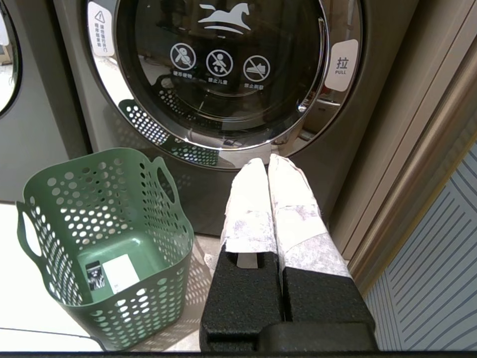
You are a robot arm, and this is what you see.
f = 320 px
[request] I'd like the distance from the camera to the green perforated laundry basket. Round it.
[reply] 95 cm
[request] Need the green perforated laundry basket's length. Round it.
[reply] 45 cm
